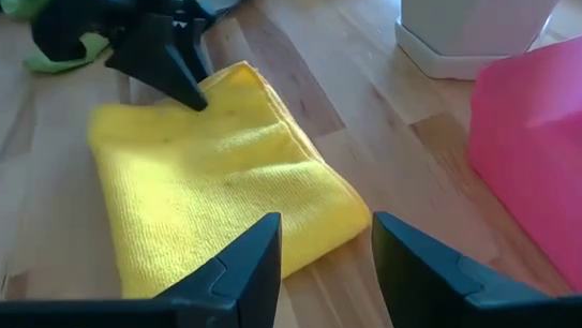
<question>What distance is the spot at (143, 6) from the camera at (m)?</question>
<answer>about 0.24 metres</answer>
<question>Is the separation between the spot at (6, 308) and the camera under 0.051 metres?</question>
<answer>yep</answer>
<question>Could you estimate how far the spot at (118, 286) is from the camera (m)?</question>
<answer>about 0.22 metres</answer>
<question>Determine the distance from the spot at (118, 286) to the spot at (143, 6). Give it in m.</question>
<answer>about 0.19 metres</answer>
<question>Which is farther away in this picture, the spot at (580, 32) or the spot at (493, 71)?</question>
<answer>the spot at (580, 32)</answer>
<question>Give me the depth of the spot at (495, 258). Give it in m.</question>
<answer>about 0.20 metres</answer>
